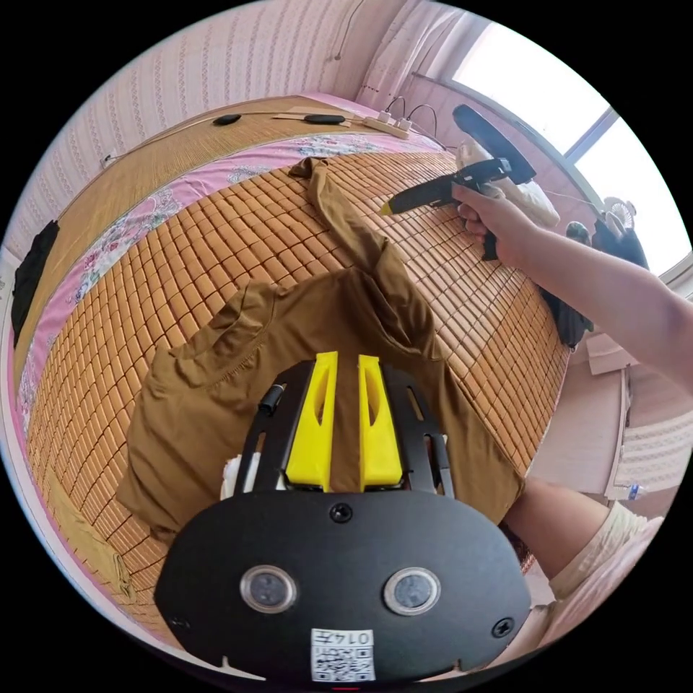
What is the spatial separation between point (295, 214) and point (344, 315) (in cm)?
23.0

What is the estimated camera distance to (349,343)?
0.935 feet

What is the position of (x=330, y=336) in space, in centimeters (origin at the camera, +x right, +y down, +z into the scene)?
(-2.7, -2.2, 28.1)

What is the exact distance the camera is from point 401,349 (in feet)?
0.955

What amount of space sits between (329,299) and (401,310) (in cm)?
11.1

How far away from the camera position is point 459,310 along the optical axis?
352 mm

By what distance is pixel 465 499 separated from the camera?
260 mm

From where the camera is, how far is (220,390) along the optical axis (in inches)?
9.20

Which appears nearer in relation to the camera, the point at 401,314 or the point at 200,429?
the point at 200,429

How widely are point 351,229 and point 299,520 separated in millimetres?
407

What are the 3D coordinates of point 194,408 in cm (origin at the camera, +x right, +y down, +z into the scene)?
(-20.6, 7.5, 21.6)

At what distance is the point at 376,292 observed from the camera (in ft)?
0.964

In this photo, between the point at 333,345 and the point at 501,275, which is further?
the point at 501,275

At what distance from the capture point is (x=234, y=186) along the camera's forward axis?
0.320m

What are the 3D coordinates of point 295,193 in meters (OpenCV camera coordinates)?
(-0.116, -0.334, 0.344)

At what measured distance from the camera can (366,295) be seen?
0.293 metres

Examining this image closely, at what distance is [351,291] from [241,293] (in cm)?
16.2

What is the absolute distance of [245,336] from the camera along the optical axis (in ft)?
0.828

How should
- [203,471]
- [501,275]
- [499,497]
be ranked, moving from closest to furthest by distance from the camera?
[203,471]
[499,497]
[501,275]

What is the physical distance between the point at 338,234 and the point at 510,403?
0.466m

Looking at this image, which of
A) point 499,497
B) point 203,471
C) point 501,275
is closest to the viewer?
point 203,471

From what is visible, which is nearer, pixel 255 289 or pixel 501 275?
pixel 255 289

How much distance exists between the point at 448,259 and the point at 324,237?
0.266m
